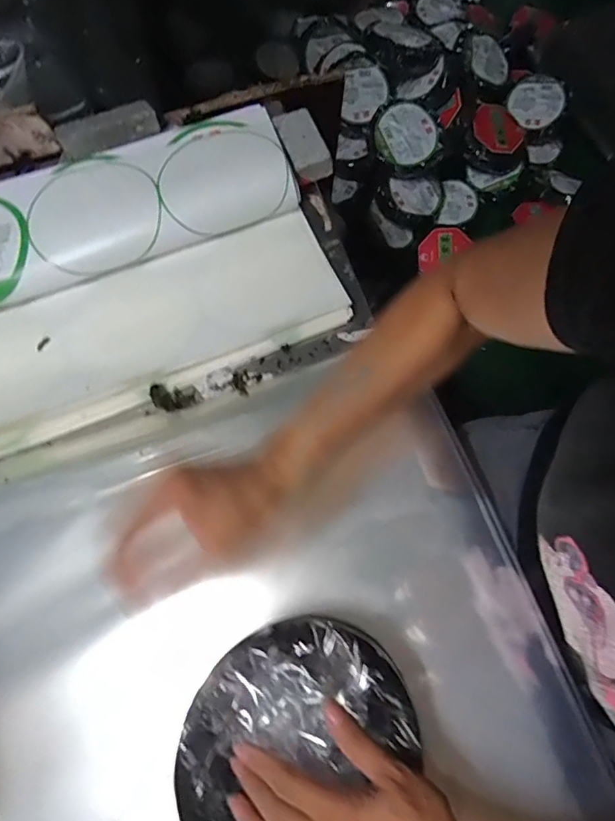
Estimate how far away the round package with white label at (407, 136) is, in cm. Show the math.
Opposite edges: (373, 136), (439, 136)
Real size ≈ 16.2 cm
Size in pixels = 439 - 373 = 66 px
Focal length ≈ 490 px
Distance from the camera = focal length × real size / size in pixels = 490 × 16.2 / 66 = 120.3 cm
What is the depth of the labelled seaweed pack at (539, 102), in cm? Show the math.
Opposite edges: (506, 102), (566, 102)
Real size ≈ 16.5 cm
Size in pixels = 566 - 506 = 60 px
Distance from the camera = focal length × real size / size in pixels = 490 × 16.5 / 60 = 134.8 cm
